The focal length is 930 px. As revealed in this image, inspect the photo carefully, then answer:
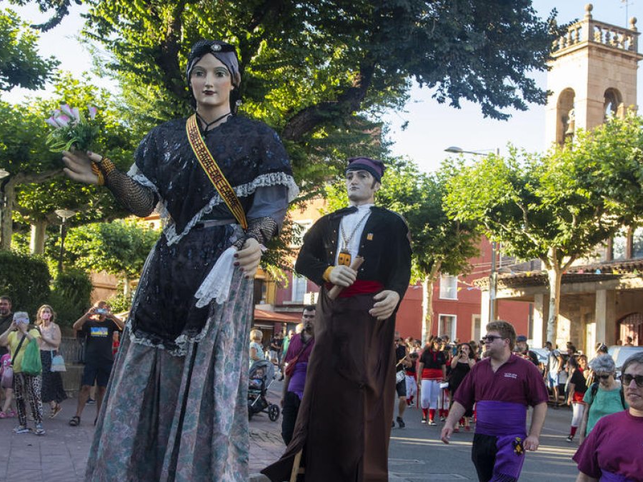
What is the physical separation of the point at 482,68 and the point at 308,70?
4150 mm

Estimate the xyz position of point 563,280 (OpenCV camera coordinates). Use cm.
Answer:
(1084, 179, 4200)

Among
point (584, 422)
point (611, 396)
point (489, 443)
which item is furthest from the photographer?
point (584, 422)

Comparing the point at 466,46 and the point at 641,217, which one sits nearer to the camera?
the point at 466,46

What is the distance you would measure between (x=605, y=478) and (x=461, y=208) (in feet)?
102

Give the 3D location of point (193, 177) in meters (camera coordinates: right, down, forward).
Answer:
(-0.58, -0.29, 4.20)

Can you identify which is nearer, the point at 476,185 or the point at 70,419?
the point at 70,419

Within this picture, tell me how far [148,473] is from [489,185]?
3107 centimetres

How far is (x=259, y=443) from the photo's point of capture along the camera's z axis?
11.6 m

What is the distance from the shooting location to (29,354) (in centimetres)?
1378

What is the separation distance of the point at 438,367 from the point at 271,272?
10.2 m

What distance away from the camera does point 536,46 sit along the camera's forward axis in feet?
43.2

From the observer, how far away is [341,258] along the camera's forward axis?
615 centimetres

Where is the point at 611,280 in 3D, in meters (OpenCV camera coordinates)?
(12.05, 1.63, 39.02)

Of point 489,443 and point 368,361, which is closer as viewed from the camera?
point 368,361

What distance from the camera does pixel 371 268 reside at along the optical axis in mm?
6243

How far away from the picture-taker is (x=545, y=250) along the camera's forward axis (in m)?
33.7

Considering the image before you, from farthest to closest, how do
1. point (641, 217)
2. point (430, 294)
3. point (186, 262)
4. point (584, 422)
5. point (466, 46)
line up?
point (430, 294)
point (641, 217)
point (584, 422)
point (466, 46)
point (186, 262)

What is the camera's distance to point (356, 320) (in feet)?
19.8

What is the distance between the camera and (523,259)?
117 feet

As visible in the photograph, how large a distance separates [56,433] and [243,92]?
18.1ft

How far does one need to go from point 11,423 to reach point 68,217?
1843cm

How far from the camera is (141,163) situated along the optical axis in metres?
4.39
